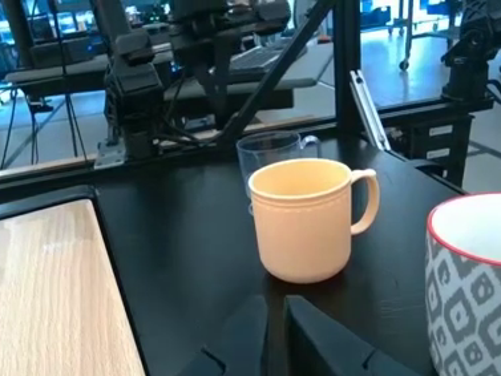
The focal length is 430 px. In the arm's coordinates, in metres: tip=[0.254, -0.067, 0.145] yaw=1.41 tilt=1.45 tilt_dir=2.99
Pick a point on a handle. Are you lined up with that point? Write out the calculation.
Handle: pixel (367, 174)
Going straight down, the gripper lands: below the image
Offset right in the image ~ 0.095 m
Offset up in the image ~ 0.268 m
Image right, in the arm's axes = (cos(yaw), sin(yaw)) = (cos(1.41), sin(1.41)) = (0.160, 0.987)
Image up, in the arm's axes = (-sin(yaw), cos(yaw)) = (-0.987, 0.160)
Move = offset right * image right + offset up * image up = 0.095 * (0.160, 0.987) + 0.268 * (-0.987, 0.160) = (-0.249, 0.137) m
Goal = tip + move = (0.254, -0.067) + (-0.249, 0.137) = (0.005, 0.070) m
Distance to move = sqrt((-0.249)**2 + 0.137**2) = 0.284 m
Lined up (within 0.02 m)? 0.284 >= 0.02, so no
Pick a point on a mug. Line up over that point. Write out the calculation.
Mug: pixel (307, 218)
Going straight down, the gripper lands: below the image
Offset right in the image ~ 0.037 m
Offset up in the image ~ 0.224 m
Image right, in the arm's axes = (cos(yaw), sin(yaw)) = (cos(1.41), sin(1.41)) = (0.160, 0.987)
Image up, in the arm's axes = (-sin(yaw), cos(yaw)) = (-0.987, 0.160)
Move = offset right * image right + offset up * image up = 0.037 * (0.160, 0.987) + 0.224 * (-0.987, 0.160) = (-0.215, 0.072) m
Goal = tip + move = (0.254, -0.067) + (-0.215, 0.072) = (0.039, 0.005) m
Distance to move = sqrt((-0.215)**2 + 0.072**2) = 0.227 m
Lined up before moving (within 0.02 m)? 0.227 >= 0.02, so no
